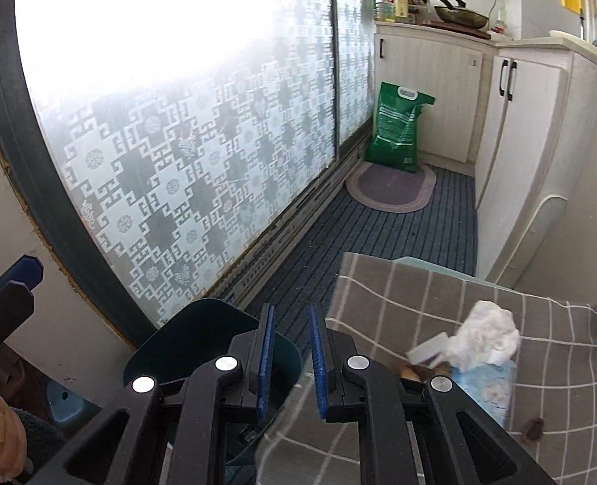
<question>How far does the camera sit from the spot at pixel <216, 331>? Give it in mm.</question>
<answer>454 mm</answer>
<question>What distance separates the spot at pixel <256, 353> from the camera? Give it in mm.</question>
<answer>85 mm</answer>
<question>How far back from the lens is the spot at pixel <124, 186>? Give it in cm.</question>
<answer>34.5 cm</answer>
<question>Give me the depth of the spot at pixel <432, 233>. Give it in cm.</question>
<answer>91.9 cm</answer>
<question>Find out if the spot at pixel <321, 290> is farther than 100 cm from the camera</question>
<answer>no</answer>
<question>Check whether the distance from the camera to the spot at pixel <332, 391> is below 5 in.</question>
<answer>yes</answer>
